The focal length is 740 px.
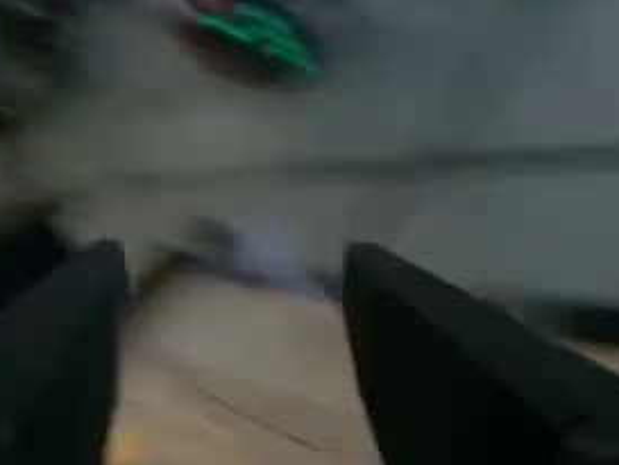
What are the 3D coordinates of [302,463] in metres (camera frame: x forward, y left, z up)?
(0.534, 0.008, -0.160)

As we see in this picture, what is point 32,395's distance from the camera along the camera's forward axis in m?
0.065

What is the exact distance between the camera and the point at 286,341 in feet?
2.126

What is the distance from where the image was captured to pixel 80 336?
0.082 meters

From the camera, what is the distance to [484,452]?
0.076 meters

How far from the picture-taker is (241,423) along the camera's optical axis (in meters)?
0.594

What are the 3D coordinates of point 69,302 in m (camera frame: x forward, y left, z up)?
(0.084, 0.028, -0.008)

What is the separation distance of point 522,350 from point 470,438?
1.1 cm

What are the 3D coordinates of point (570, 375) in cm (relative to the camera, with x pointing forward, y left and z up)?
(7.7, -2.4, -1.3)

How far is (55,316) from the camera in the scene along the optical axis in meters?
0.080

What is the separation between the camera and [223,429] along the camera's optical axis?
0.597 m

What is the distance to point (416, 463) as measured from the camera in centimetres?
9.0

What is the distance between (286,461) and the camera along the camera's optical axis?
0.542 metres
